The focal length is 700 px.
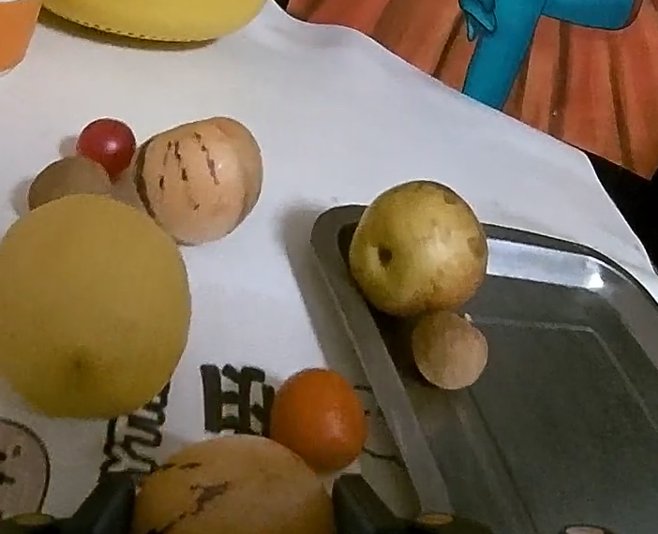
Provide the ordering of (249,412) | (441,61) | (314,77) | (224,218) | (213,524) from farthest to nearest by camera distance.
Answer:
(441,61) > (314,77) > (224,218) > (249,412) > (213,524)

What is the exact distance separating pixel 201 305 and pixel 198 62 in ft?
0.730

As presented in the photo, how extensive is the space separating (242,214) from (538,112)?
744mm

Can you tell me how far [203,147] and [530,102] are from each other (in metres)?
0.743

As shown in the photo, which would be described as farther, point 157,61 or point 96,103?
point 157,61

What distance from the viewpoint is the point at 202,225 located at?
9.46 inches

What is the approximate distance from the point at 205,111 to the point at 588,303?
223mm

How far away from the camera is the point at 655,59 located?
2.809 feet

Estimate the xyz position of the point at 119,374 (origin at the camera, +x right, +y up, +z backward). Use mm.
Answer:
(-47, -24, -152)

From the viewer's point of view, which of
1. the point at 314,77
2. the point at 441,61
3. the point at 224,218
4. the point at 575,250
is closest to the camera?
the point at 224,218

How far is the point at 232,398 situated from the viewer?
207 mm

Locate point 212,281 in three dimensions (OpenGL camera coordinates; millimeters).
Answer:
(-42, -5, -248)

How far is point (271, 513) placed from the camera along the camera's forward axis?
124 millimetres

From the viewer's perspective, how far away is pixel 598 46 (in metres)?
0.838

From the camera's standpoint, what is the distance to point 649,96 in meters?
0.890

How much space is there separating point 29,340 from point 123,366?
22 mm

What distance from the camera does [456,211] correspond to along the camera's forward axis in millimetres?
250

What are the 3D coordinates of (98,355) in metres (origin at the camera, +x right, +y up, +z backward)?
(-0.051, -0.019, -0.147)

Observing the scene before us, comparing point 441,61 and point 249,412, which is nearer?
point 249,412

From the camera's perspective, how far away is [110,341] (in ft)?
0.488

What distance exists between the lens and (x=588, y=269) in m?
0.360

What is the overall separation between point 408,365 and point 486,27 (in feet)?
2.221

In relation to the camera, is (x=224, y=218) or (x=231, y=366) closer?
(x=231, y=366)
